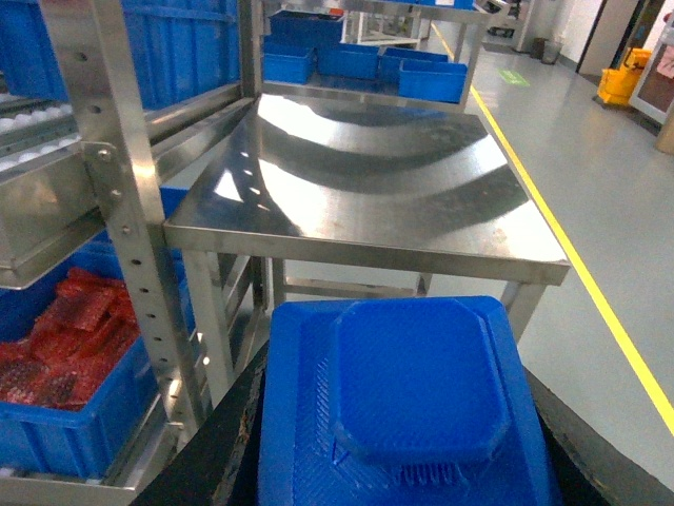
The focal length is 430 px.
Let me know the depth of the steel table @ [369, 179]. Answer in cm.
approx. 72.1 centimeters
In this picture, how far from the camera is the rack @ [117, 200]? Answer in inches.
approx. 19.2 inches
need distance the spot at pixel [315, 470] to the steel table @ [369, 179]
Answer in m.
approx. 0.681 meters
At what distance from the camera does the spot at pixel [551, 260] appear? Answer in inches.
approx. 22.1 inches
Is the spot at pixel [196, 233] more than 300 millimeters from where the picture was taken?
yes
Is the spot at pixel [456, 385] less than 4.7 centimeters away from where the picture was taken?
no
